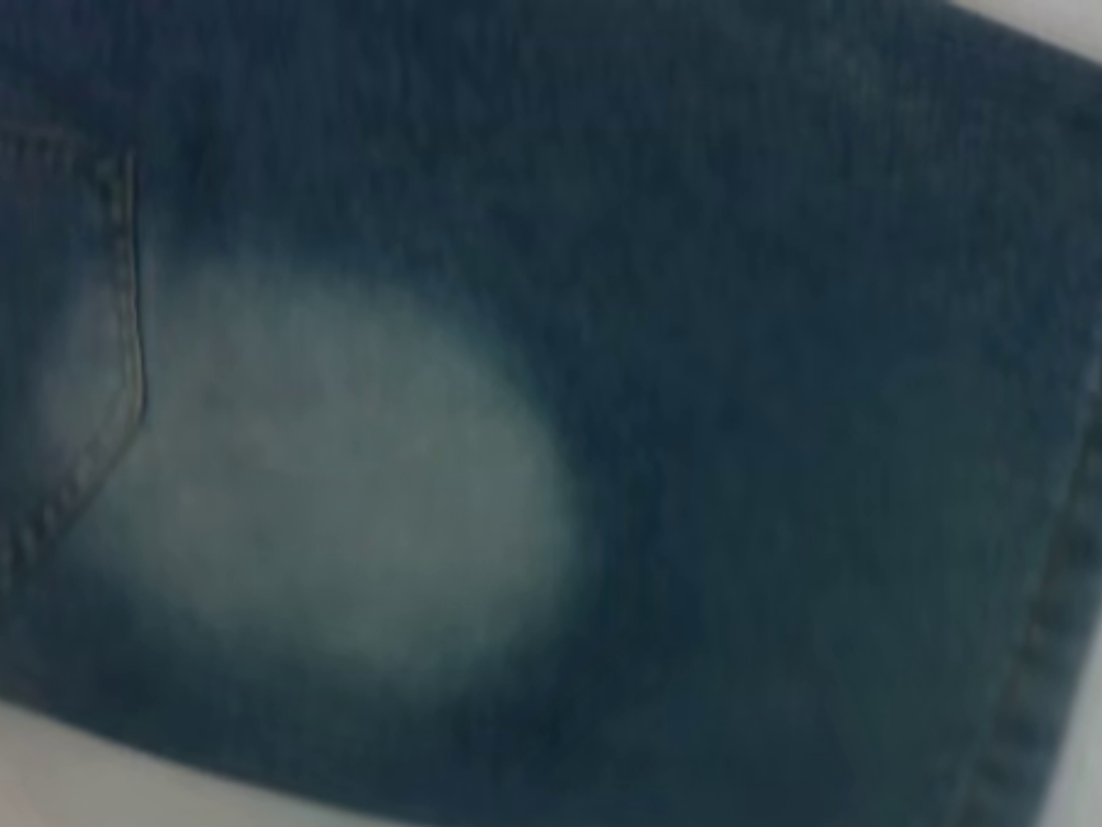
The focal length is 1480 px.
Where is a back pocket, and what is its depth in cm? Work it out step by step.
Position in the image: (15, 354)
Opposite edges: (15, 128), (15, 581)
Size in pixels = 581 - 128 = 453 px
Real size ≈ 12.5 cm
Depth = focal length * real size / size in pixels = 1480 * 12.5 / 453 = 40.8 cm
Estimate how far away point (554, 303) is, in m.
0.368
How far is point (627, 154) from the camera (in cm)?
36.4
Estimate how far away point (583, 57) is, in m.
0.367
